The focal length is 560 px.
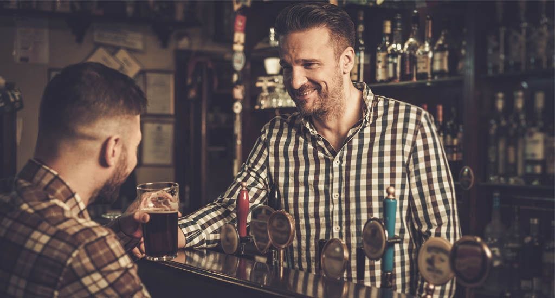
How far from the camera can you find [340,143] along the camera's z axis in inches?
73.7

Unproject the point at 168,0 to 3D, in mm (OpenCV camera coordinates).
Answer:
(-1103, -1504, 5703)

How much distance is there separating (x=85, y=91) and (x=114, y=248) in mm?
325

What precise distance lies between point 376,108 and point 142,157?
4.46 meters

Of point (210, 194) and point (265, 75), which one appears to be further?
point (210, 194)

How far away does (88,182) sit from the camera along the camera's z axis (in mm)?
1176

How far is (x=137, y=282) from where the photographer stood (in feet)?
3.56

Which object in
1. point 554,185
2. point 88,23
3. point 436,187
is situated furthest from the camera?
point 88,23

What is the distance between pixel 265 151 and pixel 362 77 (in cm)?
145

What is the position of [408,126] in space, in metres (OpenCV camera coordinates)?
(0.41, -0.07, 1.76)

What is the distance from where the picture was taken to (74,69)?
45.3 inches

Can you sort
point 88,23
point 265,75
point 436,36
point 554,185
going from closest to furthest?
point 554,185, point 436,36, point 265,75, point 88,23

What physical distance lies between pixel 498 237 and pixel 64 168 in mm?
2376

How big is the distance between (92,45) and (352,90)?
4403 mm

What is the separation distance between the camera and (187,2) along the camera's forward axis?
5.80 meters

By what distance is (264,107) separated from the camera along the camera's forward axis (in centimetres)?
399

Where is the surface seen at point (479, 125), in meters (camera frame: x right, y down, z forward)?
(1.05, -0.12, 2.91)

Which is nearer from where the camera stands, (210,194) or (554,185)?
(554,185)

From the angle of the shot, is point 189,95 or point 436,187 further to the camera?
point 189,95

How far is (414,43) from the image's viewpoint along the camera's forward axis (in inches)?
123

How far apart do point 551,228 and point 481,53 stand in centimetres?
94

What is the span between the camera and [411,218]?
1795 millimetres

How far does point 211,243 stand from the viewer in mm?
1783
